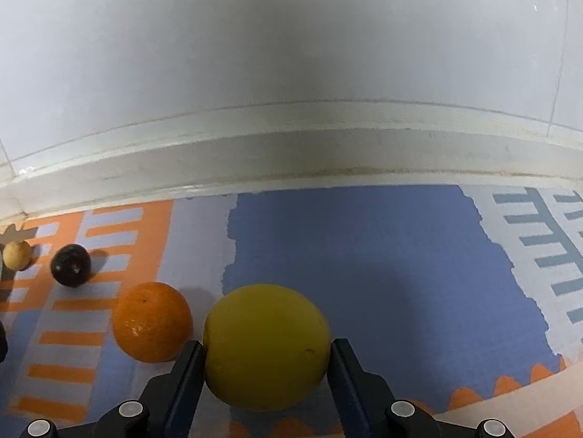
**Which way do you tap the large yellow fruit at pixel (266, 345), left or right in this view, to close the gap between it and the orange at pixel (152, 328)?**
left

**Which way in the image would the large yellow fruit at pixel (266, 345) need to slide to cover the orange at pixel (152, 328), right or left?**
left

